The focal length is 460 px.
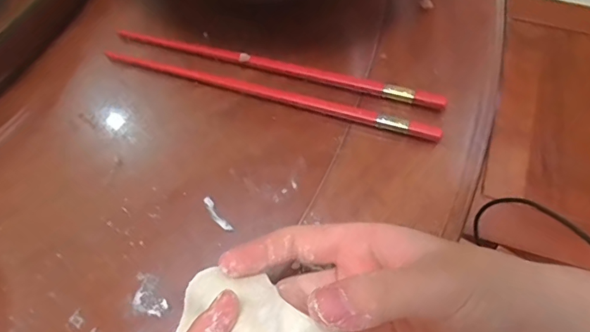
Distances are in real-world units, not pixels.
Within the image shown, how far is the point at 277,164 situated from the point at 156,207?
77mm

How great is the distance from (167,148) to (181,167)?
0.66 inches

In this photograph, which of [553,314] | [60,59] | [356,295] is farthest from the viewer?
[60,59]

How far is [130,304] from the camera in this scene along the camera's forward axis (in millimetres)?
253

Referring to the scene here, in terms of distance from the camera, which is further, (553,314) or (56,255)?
(56,255)

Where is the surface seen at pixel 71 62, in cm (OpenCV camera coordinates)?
(-15.7, -7.2, 32.5)

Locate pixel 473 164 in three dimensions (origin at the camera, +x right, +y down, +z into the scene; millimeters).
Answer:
(111, -1, 289)

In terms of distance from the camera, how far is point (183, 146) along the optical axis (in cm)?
29.1

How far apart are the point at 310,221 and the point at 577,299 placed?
0.437ft

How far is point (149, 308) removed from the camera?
0.822 ft

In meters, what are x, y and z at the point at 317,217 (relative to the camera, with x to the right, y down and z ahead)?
(0.013, 0.030, 0.268)

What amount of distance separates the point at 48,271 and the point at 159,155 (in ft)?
0.295

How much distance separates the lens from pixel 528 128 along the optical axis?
2.003ft

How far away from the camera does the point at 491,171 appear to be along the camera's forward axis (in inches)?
23.54

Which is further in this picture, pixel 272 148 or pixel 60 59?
pixel 60 59

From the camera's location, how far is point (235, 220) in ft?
0.886

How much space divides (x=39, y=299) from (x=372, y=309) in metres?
0.194

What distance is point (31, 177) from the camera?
0.943 ft

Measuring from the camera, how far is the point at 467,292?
0.173 m

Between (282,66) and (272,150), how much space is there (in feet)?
0.200

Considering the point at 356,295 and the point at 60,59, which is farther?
the point at 60,59

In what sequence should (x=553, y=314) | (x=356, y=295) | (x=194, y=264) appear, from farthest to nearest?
1. (x=194, y=264)
2. (x=553, y=314)
3. (x=356, y=295)

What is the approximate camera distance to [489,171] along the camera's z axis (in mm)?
599
